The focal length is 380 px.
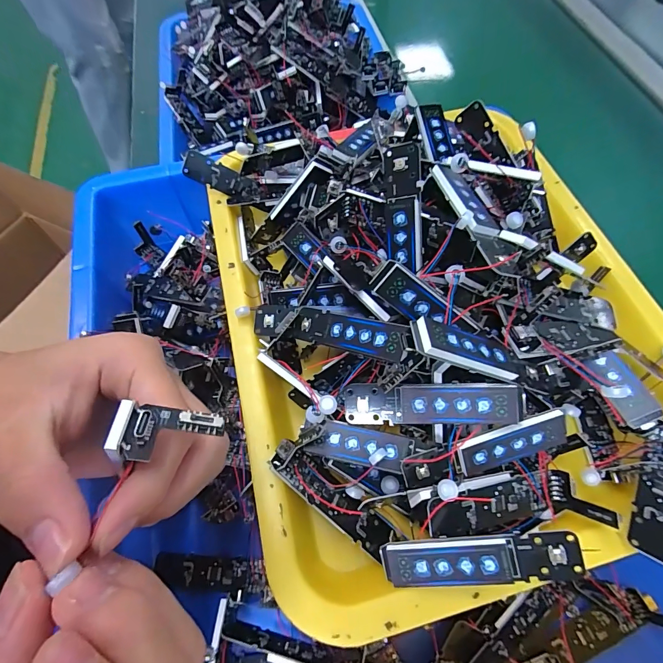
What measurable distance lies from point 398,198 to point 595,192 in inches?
26.64

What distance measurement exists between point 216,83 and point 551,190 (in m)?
0.329

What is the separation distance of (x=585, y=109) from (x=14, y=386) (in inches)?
32.58

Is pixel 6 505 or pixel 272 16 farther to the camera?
pixel 272 16

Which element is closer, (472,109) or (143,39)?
(472,109)

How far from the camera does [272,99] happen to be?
36.3 cm

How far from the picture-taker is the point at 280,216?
0.264m

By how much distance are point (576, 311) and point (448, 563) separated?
0.485 ft

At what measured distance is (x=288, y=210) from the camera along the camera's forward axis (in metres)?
0.260

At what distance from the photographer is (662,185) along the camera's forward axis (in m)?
0.591

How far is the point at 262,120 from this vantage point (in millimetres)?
368

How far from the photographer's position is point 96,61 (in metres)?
0.985

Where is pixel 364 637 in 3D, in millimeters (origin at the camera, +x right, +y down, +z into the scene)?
(14, 126, 156)

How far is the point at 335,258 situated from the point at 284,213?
7.6 cm

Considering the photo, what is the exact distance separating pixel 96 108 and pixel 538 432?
1394 mm

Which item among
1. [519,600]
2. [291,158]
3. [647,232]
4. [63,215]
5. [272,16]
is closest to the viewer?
[519,600]

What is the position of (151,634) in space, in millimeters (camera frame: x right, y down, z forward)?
(-49, 82, 103)

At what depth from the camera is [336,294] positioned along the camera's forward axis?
0.223 metres

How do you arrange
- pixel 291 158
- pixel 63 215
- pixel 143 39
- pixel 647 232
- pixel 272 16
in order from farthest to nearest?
1. pixel 143 39
2. pixel 63 215
3. pixel 647 232
4. pixel 272 16
5. pixel 291 158

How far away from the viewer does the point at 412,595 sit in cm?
16.3

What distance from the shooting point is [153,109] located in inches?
41.25

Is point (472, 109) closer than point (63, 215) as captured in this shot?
Yes

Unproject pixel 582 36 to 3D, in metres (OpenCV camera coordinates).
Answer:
(0.379, -0.444, 0.572)
